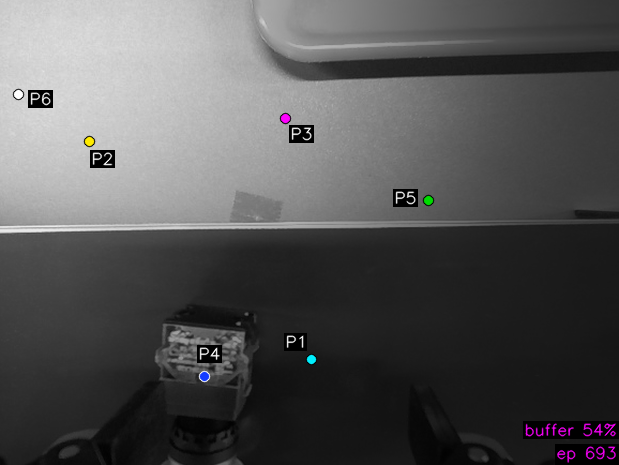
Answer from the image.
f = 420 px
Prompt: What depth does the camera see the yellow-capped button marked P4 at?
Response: 6.2 inches

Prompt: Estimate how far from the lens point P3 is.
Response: 9.7 inches

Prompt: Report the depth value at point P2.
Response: 10.0 inches

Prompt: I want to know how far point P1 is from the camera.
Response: 7.3 inches

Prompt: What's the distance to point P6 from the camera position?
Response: 10.0 inches

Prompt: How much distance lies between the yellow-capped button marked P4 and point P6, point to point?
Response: 8.5 inches

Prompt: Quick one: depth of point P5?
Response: 9.7 inches

